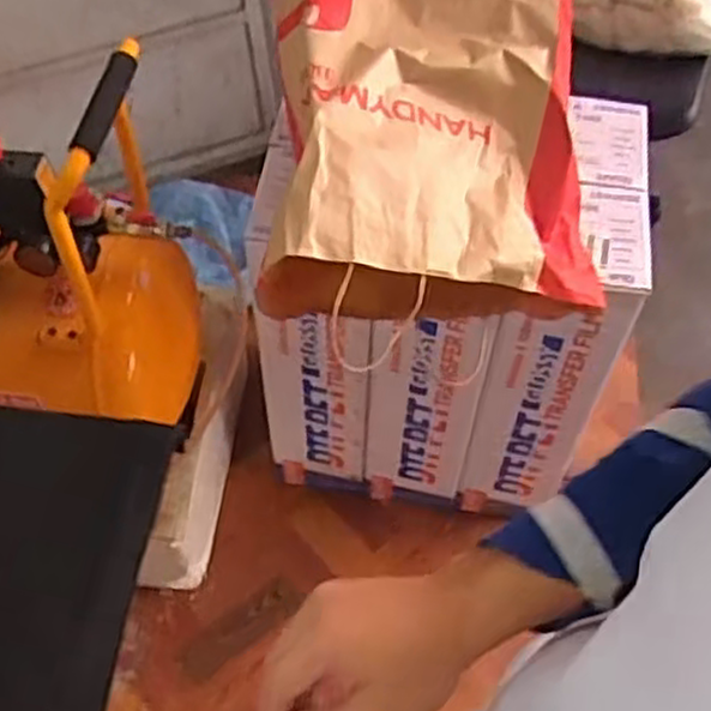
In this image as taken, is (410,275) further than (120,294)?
No

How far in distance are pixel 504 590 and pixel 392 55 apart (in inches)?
25.34

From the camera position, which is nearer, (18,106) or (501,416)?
(501,416)

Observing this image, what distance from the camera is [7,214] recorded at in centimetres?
105.8

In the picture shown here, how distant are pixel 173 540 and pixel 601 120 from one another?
832 millimetres

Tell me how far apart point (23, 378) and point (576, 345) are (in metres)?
0.701

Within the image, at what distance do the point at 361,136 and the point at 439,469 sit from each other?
0.690 metres

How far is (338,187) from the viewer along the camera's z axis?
867mm

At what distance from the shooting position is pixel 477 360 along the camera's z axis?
3.824 feet

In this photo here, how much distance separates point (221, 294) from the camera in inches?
59.23

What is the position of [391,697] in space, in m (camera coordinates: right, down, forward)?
(0.019, 0.180, 0.468)

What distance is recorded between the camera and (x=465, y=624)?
1.545ft

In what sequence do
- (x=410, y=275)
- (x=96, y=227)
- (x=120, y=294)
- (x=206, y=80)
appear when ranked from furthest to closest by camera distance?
(x=206, y=80), (x=120, y=294), (x=96, y=227), (x=410, y=275)

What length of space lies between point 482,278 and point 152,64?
109.5 centimetres

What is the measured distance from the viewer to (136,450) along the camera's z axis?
62.6cm

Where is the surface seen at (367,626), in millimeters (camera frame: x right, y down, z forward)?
(6, 144, 474)

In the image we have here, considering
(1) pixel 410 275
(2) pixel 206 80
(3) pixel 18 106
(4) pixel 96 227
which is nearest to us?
(1) pixel 410 275

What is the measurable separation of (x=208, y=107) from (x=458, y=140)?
3.360ft

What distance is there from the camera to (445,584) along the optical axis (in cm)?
47.8

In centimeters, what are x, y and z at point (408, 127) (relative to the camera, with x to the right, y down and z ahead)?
(5.3, -22.7, 90.8)

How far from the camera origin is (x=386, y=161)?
2.901ft

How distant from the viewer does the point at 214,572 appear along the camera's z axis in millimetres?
1500

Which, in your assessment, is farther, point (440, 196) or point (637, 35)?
point (637, 35)
